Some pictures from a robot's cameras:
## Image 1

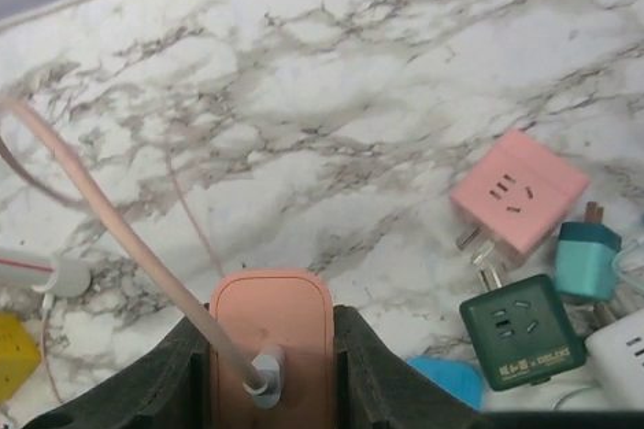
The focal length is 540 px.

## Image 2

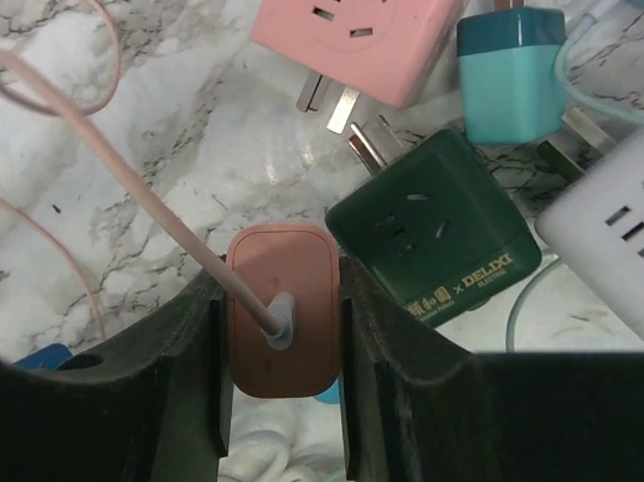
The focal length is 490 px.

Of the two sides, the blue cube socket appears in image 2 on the right.
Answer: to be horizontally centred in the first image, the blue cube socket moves left.
